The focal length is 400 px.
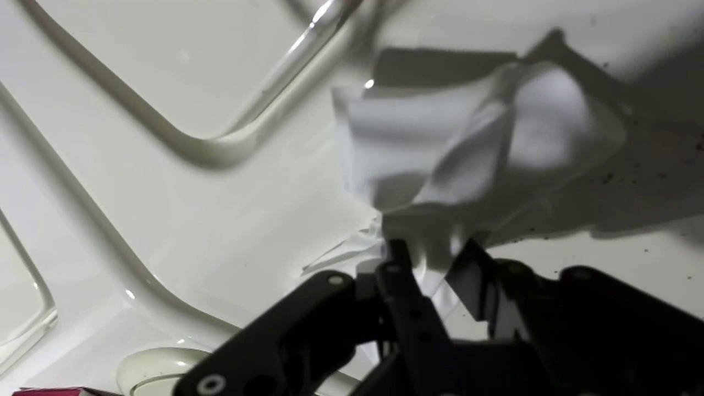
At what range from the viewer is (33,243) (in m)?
0.243

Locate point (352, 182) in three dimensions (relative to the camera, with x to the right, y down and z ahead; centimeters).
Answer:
(-0.1, -0.7, 15.1)

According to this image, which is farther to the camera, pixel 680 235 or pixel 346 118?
pixel 680 235

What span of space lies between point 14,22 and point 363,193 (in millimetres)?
181

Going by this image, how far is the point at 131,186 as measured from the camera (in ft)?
0.643

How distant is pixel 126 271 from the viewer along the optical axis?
0.221m

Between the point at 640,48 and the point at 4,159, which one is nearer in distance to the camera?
the point at 640,48

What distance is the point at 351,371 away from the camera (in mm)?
272

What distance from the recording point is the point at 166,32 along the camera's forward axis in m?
0.152

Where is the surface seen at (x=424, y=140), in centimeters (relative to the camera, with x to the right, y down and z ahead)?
(2.3, -2.0, 13.4)

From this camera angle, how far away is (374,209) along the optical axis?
0.535 ft

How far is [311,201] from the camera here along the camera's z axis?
6.44 inches

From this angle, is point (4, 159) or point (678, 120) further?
point (4, 159)

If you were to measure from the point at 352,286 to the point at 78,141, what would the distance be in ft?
0.544

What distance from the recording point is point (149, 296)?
22.6 centimetres

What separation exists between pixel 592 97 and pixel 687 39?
25 mm

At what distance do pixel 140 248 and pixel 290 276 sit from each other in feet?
0.270

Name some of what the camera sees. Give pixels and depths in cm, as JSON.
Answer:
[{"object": "white paper towel", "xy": [417, 137], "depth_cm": 13.4}]
